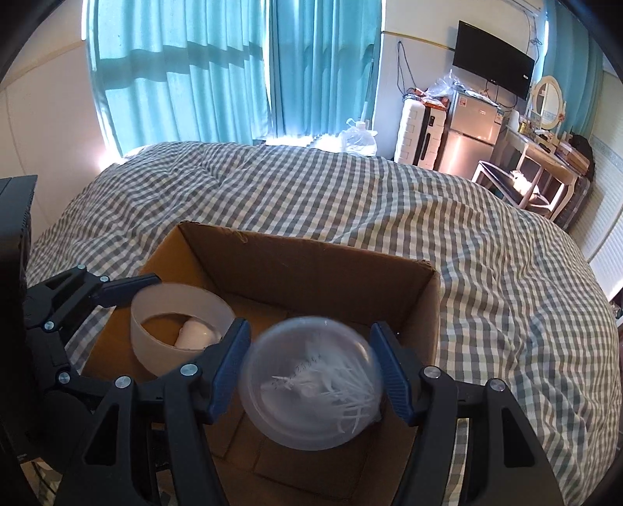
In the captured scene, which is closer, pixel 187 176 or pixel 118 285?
pixel 118 285

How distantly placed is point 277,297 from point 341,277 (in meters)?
0.084

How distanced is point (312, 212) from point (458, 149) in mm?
1646

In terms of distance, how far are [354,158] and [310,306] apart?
34.5 cm

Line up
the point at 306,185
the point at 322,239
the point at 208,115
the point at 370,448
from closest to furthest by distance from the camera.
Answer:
the point at 370,448 < the point at 322,239 < the point at 306,185 < the point at 208,115

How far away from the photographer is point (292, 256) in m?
0.180

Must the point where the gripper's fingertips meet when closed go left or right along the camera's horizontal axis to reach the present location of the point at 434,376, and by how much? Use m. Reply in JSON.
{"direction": "right", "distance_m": 0.042}

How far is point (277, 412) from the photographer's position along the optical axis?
86 millimetres

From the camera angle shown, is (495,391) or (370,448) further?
(370,448)

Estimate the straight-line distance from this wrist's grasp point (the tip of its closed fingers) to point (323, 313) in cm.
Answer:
10.4

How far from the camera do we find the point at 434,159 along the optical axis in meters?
1.462

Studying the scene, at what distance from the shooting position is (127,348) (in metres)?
0.148

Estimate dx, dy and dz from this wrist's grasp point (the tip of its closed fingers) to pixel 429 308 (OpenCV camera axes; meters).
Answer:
(0.074, -0.006, 0.009)

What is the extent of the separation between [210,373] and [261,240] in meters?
0.119

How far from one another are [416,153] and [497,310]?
159.1 centimetres

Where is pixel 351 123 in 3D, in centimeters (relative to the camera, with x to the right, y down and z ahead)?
(26.9, -92.3, 140.0)

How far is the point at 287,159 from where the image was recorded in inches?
17.42

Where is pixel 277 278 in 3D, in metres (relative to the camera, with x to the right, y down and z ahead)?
(-0.029, 0.015, 0.208)

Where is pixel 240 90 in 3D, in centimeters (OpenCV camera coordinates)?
(-49.2, -118.9, 130.4)

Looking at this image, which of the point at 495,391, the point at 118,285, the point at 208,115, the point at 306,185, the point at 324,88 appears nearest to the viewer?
the point at 495,391

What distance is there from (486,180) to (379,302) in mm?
1524

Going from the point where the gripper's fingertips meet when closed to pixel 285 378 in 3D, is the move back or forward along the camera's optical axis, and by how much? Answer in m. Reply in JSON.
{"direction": "back", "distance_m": 0.041}

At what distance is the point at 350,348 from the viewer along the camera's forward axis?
0.302ft

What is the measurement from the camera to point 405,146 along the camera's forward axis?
4.855ft

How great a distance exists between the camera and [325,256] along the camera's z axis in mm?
168

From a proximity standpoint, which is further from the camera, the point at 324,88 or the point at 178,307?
the point at 324,88

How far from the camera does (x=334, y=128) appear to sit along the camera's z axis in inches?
77.62
